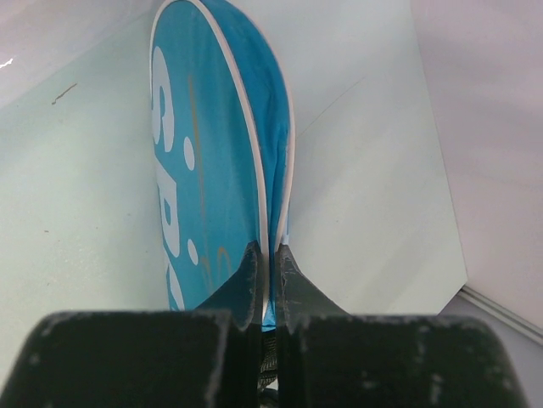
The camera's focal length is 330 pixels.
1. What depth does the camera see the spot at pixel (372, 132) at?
460 millimetres
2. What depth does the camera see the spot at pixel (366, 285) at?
593 millimetres
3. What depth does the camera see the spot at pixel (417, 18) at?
421 millimetres
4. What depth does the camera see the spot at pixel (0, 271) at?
287 millimetres
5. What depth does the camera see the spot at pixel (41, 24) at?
241 millimetres
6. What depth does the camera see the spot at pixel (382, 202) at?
527 millimetres
